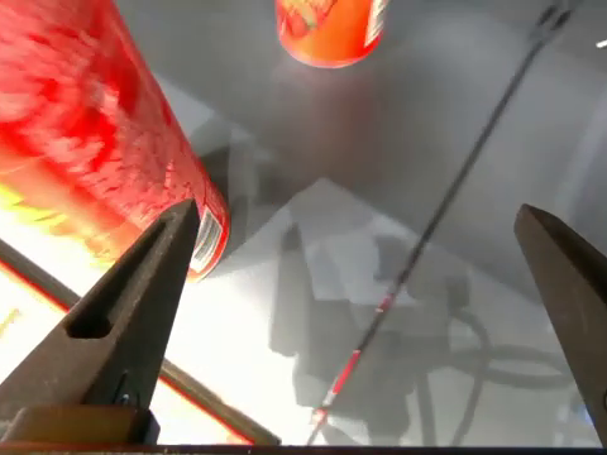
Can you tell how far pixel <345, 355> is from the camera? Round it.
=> 0.20 m.
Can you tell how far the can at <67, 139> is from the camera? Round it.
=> 0.10 m.
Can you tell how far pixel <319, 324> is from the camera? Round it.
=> 0.20 m.
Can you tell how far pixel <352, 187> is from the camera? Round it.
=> 0.23 m.
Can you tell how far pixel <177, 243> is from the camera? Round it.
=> 0.10 m.
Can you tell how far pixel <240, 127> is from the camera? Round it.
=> 0.24 m.
